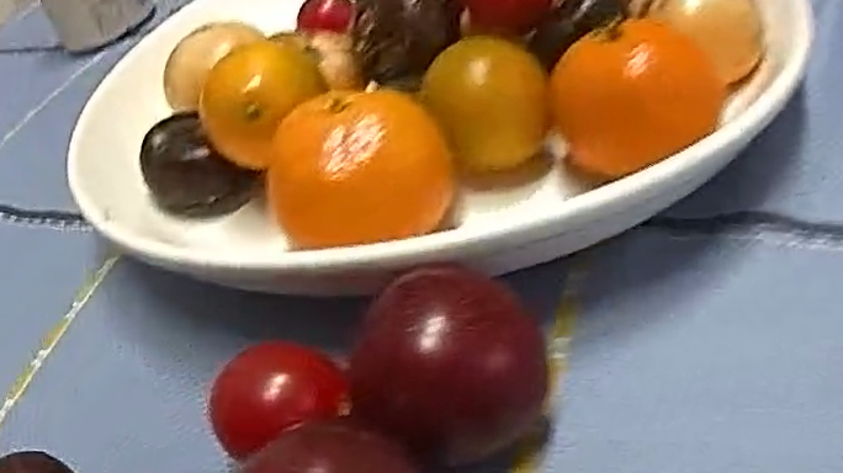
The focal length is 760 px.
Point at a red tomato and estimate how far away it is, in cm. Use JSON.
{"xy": [266, 389], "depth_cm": 15.4}
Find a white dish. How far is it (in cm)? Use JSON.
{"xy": [505, 228], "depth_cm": 15.0}
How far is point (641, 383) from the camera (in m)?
0.161
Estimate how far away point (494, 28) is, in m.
0.209
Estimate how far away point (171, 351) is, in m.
0.216
